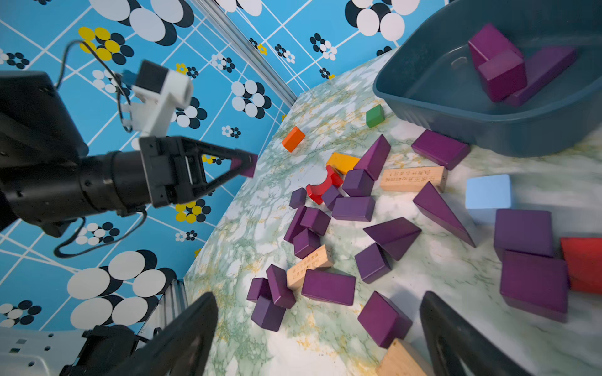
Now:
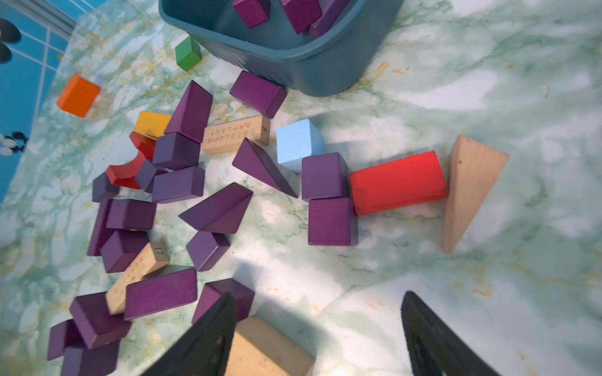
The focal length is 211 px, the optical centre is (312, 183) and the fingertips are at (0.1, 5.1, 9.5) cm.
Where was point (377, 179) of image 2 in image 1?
out of view
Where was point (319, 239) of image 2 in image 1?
[519, 296]
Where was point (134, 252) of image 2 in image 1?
[313, 247]
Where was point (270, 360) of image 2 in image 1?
out of view
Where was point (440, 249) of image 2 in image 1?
out of view
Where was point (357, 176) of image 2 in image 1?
[575, 243]
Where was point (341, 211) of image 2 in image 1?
[554, 273]
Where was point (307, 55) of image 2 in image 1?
[524, 120]
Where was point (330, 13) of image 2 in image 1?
[536, 85]
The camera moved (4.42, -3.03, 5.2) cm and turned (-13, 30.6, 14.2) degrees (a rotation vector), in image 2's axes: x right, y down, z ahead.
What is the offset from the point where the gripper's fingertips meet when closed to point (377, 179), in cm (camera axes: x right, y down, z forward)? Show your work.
Match in image 1: out of view, so can't triangulate
Depth by eye ≈ 15.1 cm
Right of the camera = (x − centre x) × depth ÷ focal length = (377 − 312) × 15.1 ÷ 211 = 4.7 cm
Down from the camera = (y − centre y) × depth ÷ focal length = (179 − 183) × 15.1 ÷ 211 = -0.3 cm
From the fingertips = (right, down, depth) − fingertips = (4.7, -0.3, 15.1) − (0.1, 5.1, 9.5) = (4.6, -5.4, 5.6) cm
Between the fingers? no
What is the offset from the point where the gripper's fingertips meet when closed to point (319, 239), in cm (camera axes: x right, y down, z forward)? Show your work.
Match in image 1: (519, 296)
Lens distortion: small
Without the rotation = (519, 296) rotated by (13, -30.6, -14.2) degrees = (368, 194)
Disparity in x = 368 − 319 = 49 px
Pixels from centre = 368 − 312 = 56 px
Depth = (focal length × move right − pixels from centre × move ahead) ÷ disparity = (211 × 4.42 − 56 × 5.2) ÷ 49 = (932.62 − 291.2) ÷ 49 = 641.42 ÷ 49 = 13.1 cm
Right of the camera ≈ 0.4 cm
Down from the camera ≈ 3.3 cm
From the fingertips = (right, down, depth) − fingertips = (0.4, 3.3, 13.1) − (0.1, 5.1, 9.5) = (0.3, -1.8, 3.6) cm
Between the fingers? no
